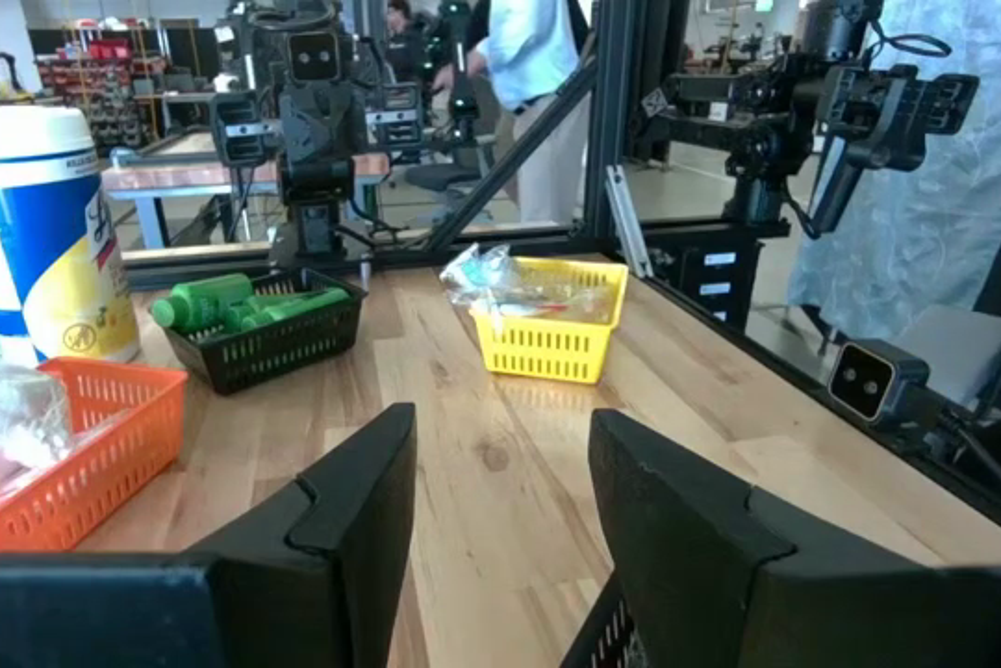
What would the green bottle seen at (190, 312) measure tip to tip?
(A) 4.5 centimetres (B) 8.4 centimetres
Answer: B
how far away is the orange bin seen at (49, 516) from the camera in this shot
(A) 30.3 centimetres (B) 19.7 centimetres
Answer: A
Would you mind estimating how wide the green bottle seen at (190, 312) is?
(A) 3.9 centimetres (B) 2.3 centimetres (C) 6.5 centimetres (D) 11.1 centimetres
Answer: A
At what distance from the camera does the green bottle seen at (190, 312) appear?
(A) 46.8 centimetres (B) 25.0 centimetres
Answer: A
